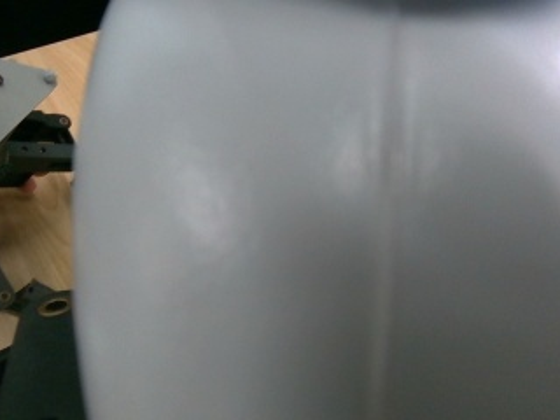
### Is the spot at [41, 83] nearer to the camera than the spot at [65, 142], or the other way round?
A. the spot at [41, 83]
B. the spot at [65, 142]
A

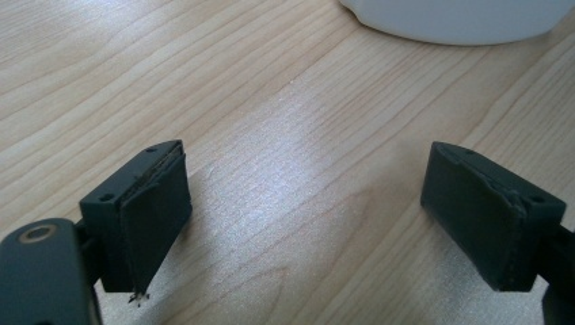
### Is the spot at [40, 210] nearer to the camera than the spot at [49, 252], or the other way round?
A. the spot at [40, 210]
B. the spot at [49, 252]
B

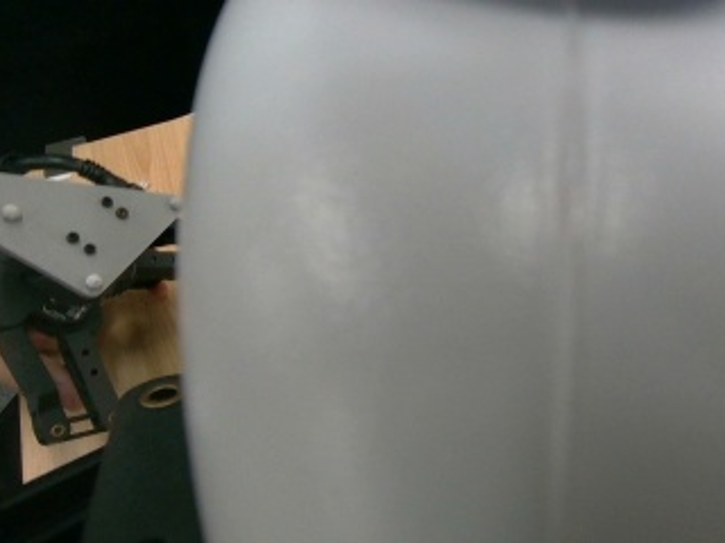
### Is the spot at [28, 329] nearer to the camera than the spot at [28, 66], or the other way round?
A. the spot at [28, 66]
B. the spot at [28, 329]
B

